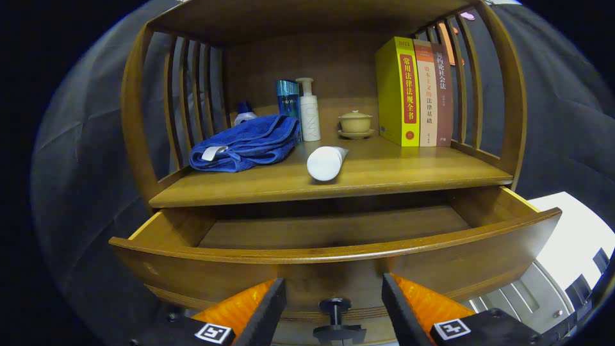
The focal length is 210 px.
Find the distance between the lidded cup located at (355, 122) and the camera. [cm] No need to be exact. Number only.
44
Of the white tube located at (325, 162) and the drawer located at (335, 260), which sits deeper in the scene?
white tube
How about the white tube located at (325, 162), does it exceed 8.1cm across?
No.
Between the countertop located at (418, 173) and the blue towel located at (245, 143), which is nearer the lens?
countertop
